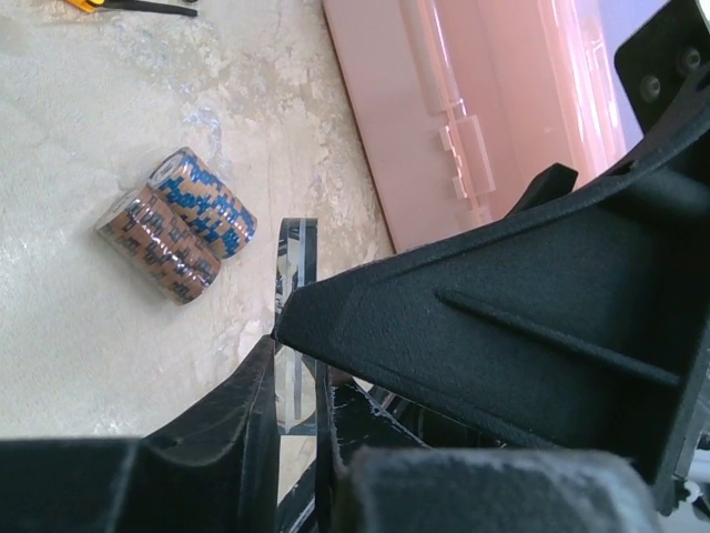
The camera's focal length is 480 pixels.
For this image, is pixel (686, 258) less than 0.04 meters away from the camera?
No
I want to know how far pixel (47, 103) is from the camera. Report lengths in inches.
10.3 inches
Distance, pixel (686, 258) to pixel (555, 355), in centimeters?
3.5 centimeters
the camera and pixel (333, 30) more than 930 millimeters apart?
No
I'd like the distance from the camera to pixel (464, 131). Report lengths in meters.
0.434 meters
